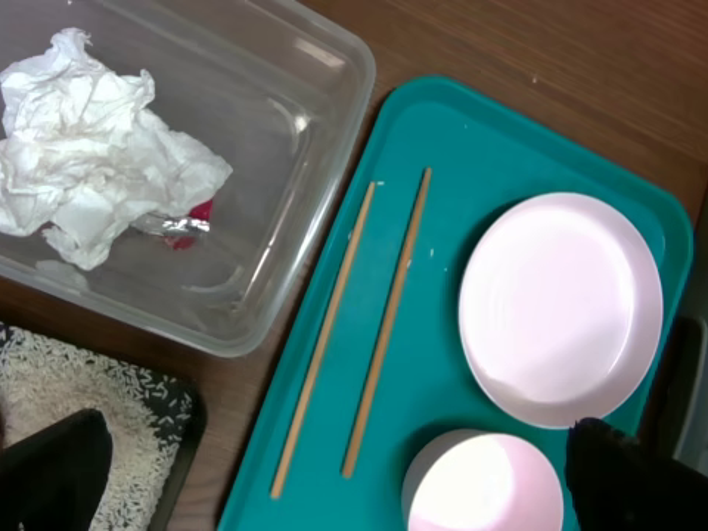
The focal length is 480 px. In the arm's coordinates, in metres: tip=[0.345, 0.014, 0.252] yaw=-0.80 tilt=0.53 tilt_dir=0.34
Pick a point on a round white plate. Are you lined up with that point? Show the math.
Round white plate: pixel (561, 310)
Spot straight below the gripper: (258, 324)
Error right in the picture ≈ 0.248 m
Error up in the picture ≈ 0.006 m
Picture right, in the arm's axes = (cos(yaw), sin(yaw)) = (cos(-0.80), sin(-0.80)) = (0.697, -0.717)
Picture up, in the arm's axes = (-sin(yaw), cos(yaw)) = (0.717, 0.697)
Move = error right × picture right + error up × picture up = 0.248 × (0.697, -0.717) + 0.006 × (0.717, 0.697) = (0.177, -0.174) m
New position = tip + move = (0.345, 0.014) + (0.177, -0.174) = (0.522, -0.160) m
Distance to move = √(0.177² + (-0.174)²) = 0.248 m
Lined up (within 0.02 m)? 0.248 ≥ 0.02, so no
